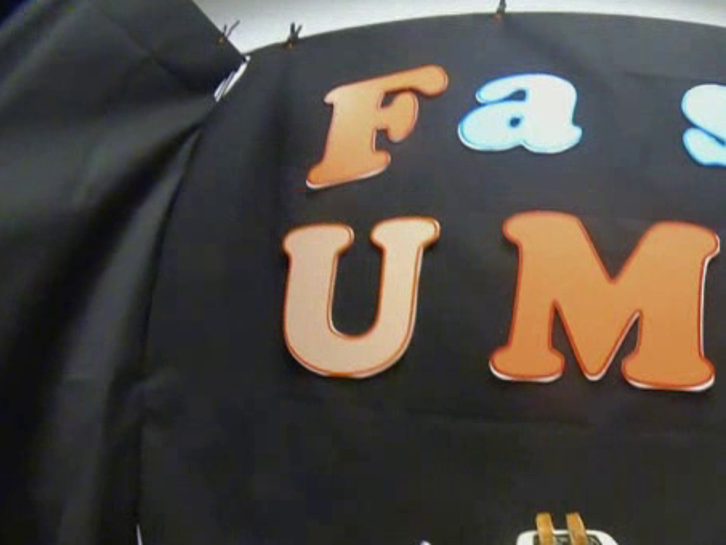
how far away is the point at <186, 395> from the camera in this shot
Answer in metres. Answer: Approx. 0.946 m
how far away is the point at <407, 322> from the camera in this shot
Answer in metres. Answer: Approx. 0.835 m
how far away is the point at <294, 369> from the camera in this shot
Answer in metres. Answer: Approx. 0.903 m
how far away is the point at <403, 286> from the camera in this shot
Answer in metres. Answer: Approx. 0.863 m
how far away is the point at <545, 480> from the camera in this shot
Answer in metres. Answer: Approx. 0.659 m
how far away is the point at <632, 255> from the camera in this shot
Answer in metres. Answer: Approx. 0.738 m
